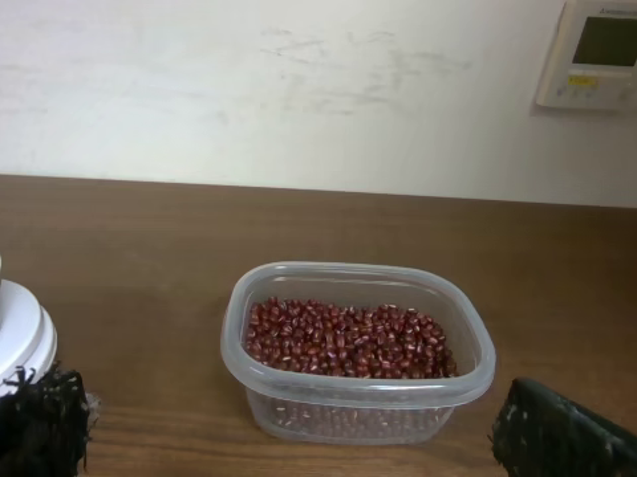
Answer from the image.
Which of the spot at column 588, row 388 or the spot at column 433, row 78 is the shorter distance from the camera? the spot at column 588, row 388
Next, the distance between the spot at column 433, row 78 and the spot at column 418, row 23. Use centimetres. 7.1 centimeters
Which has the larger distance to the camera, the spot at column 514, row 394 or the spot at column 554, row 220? the spot at column 554, row 220
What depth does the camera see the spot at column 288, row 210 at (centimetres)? 56.9 centimeters
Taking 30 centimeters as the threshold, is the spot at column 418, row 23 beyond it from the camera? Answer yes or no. yes
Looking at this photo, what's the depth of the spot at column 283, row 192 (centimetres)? 61.5 centimeters
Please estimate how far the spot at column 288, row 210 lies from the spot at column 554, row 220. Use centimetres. 36.7 centimeters
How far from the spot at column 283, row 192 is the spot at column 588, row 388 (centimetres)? 42.0 centimeters
